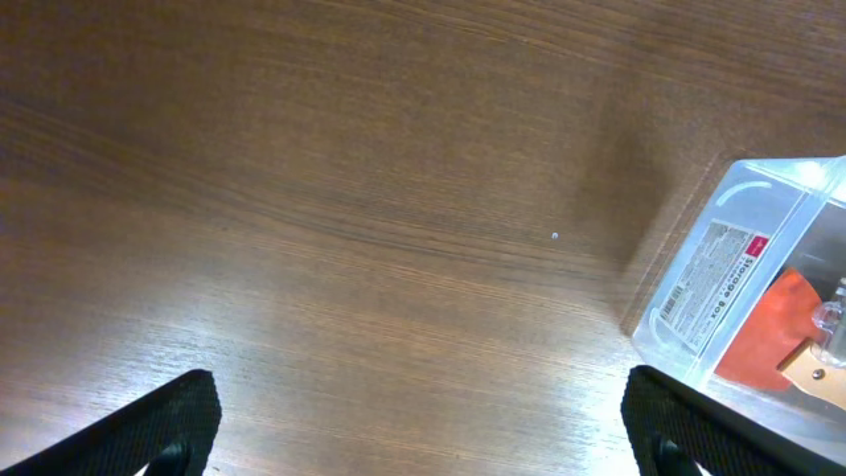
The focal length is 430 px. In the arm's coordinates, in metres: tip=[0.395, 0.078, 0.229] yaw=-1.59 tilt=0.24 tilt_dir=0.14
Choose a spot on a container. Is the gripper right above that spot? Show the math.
Container: at (768, 226)
Going straight down, the gripper lands at: (435, 215)
Offset right in the image ≈ 0.191 m
Offset up in the image ≈ 0.010 m (as if seen from straight overhead; perspective puts the point's pixel below the landing spot)
Image right, in the arm's axes = (cos(yaw), sin(yaw)) = (cos(-1.59), sin(-1.59)) = (-0.019, -1.000)
Image up, in the arm's axes = (-sin(yaw), cos(yaw)) = (1.000, -0.019)
Move = offset right × image right + offset up × image up = 0.191 × (-0.019, -1.000) + 0.010 × (1.000, -0.019) = (0.006, -0.191) m
Target = tip + move = (0.395, 0.078) + (0.006, -0.191) = (0.401, -0.113) m
Length of the move = √(0.006² + (-0.191)²) = 0.191 m
Lined up (within 0.02 m)? 0.191 ≥ 0.02, so no
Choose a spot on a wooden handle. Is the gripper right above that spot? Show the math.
Wooden handle: at (817, 378)
Going straight down, the gripper lands at: (435, 215)
Offset right in the image ≈ 0.300 m
Offset up in the image ≈ -0.122 m
Image right, in the arm's axes = (cos(yaw), sin(yaw)) = (cos(-1.59), sin(-1.59)) = (-0.019, -1.000)
Image up, in the arm's axes = (-sin(yaw), cos(yaw)) = (1.000, -0.019)
Move = offset right × image right + offset up × image up = 0.300 × (-0.019, -1.000) + (-0.122) × (1.000, -0.019) = (-0.128, -0.298) m
Target = tip + move = (0.395, 0.078) + (-0.128, -0.298) = (0.267, -0.220) m
Length of the move = √((-0.128)² + (-0.298)²) = 0.324 m
Lined up (within 0.02 m)? 0.324 ≥ 0.02, so no
